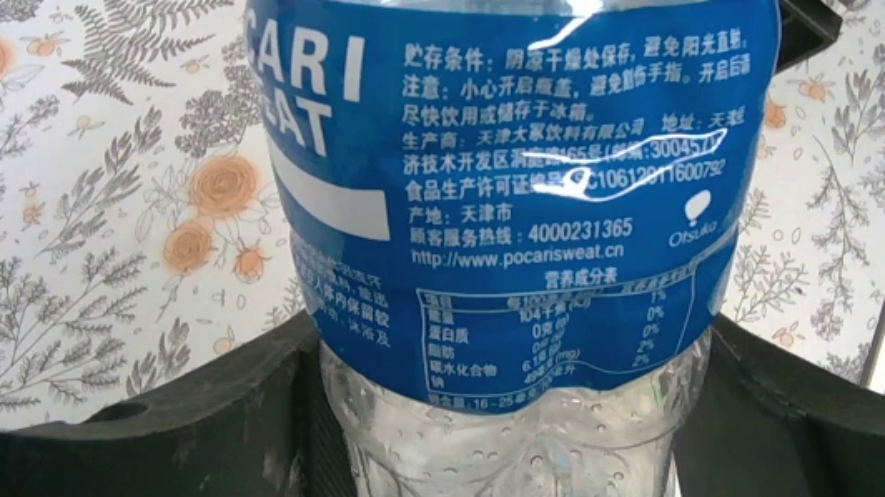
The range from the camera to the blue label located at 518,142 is 5.9 cm.
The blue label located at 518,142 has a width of 5.1 cm.
